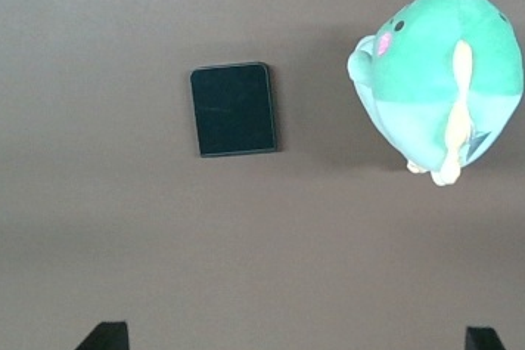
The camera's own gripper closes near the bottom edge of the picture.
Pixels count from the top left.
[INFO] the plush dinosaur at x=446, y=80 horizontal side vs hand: right
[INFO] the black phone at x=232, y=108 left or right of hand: left
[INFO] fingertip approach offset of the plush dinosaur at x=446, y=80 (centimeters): 19.9
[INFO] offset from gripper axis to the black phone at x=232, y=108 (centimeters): 8.7 to the left, 3.8 up
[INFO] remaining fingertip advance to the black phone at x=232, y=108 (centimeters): 38.0
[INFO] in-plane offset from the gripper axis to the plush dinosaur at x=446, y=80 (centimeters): 7.9 to the right, 6.9 up
